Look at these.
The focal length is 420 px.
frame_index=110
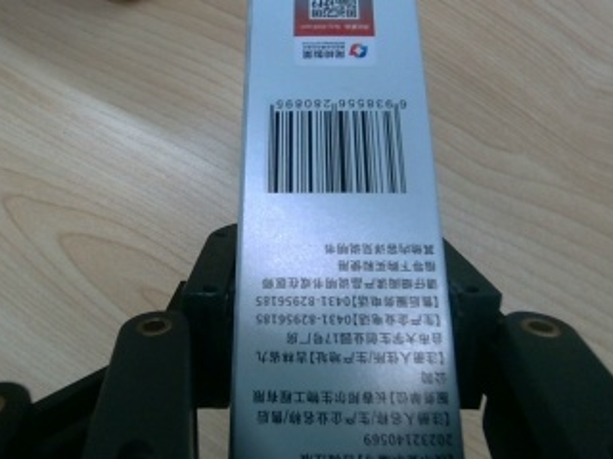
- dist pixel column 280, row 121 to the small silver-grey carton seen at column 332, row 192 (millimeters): 17
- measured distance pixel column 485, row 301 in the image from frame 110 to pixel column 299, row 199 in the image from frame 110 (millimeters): 38
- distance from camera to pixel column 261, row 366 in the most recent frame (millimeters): 69
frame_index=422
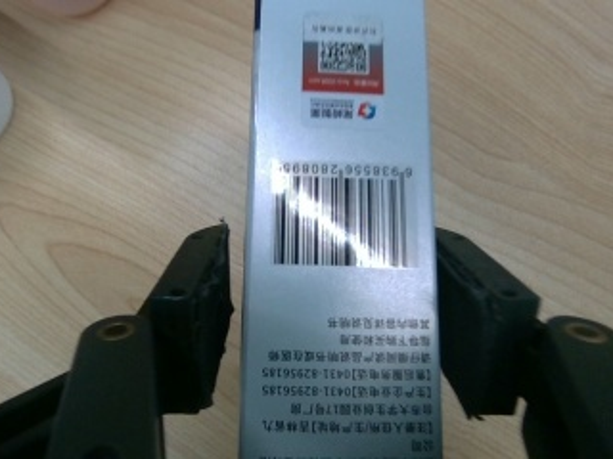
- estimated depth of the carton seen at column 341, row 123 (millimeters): 83
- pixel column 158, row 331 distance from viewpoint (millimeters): 71
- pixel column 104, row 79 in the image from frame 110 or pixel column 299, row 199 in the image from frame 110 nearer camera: pixel column 299, row 199 in the image from frame 110
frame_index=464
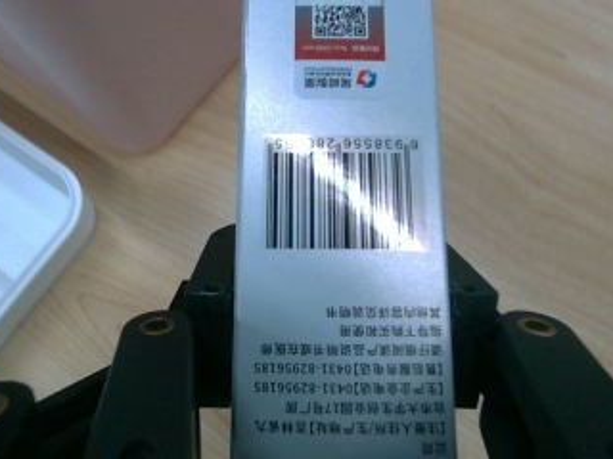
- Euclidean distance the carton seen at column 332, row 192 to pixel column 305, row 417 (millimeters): 39
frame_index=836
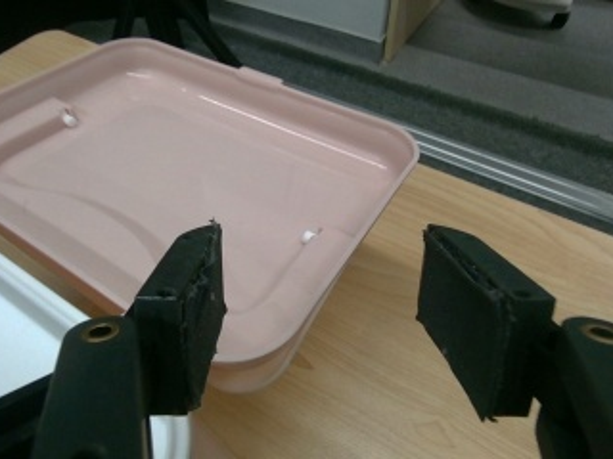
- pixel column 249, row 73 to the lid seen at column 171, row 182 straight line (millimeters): 86
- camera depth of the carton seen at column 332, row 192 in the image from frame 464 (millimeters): 76
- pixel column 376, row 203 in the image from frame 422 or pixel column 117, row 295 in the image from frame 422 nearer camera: pixel column 376, row 203 in the image from frame 422
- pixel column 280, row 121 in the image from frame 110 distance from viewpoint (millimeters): 80
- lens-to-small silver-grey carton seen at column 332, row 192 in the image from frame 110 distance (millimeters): 77
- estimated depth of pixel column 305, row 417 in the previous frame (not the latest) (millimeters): 68
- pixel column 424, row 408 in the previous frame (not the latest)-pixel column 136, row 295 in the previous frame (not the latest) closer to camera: pixel column 424, row 408 in the previous frame (not the latest)
